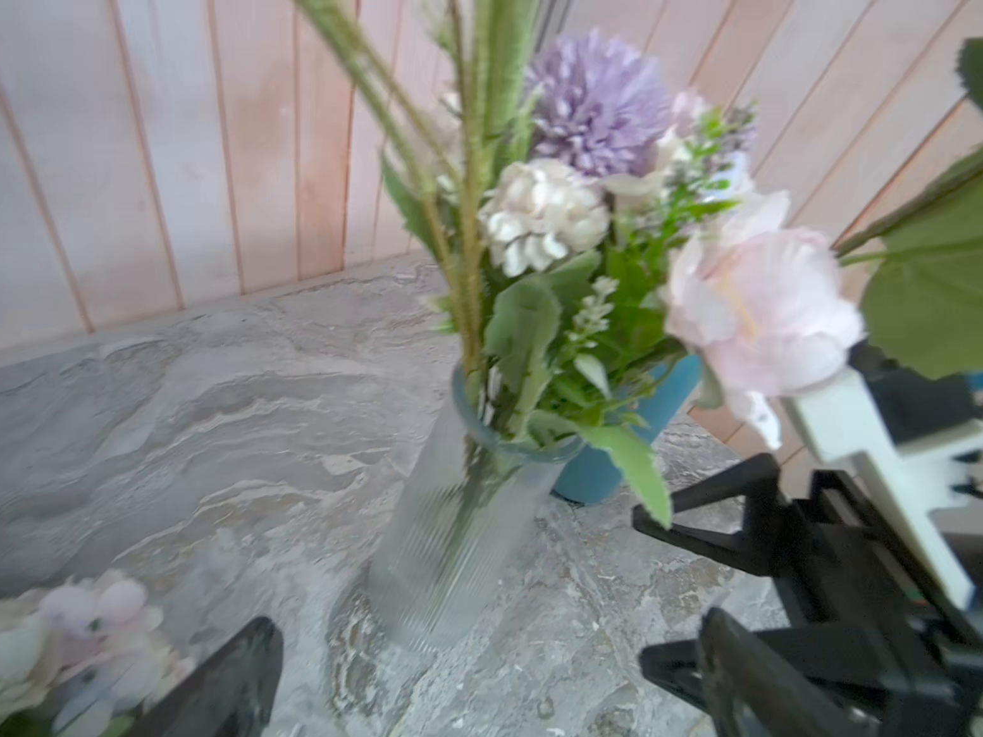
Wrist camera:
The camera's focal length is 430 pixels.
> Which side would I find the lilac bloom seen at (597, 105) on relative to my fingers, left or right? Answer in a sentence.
Measured against the claw, the lilac bloom seen at (597, 105) lies right.
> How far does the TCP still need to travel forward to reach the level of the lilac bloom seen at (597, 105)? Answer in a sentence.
Along where the gripper points, the separation between its tips and the lilac bloom seen at (597, 105) is 10.6 centimeters.
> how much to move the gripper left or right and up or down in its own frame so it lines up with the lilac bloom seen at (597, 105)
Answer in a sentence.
In the tool frame, pointing the fingers straight at the lilac bloom seen at (597, 105) calls for a shift of 3.9 centimeters to the right and 10.4 centimeters up.
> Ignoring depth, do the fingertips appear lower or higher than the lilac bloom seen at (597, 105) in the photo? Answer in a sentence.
In the photo, the fingertips appear lower than the lilac bloom seen at (597, 105).
